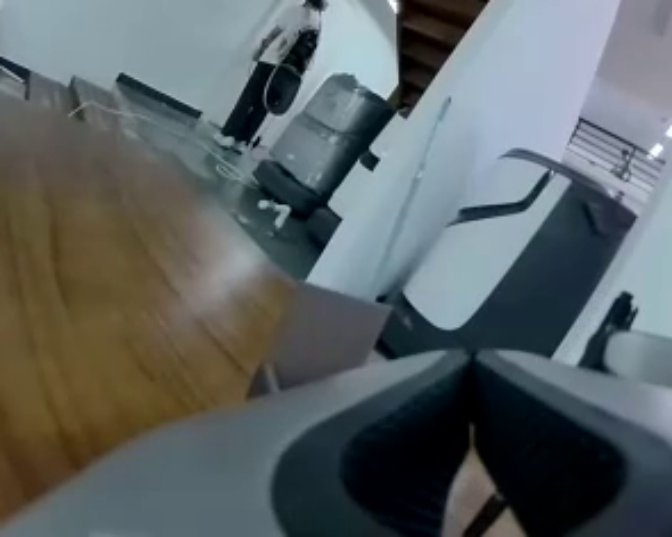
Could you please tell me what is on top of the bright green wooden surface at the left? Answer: The wooden surface is brown, not green.
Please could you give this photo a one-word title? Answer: Tilted
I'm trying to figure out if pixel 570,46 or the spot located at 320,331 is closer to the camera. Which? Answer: The nearer one is the spot located at 320,331.
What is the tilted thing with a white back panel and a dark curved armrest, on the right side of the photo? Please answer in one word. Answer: Chair
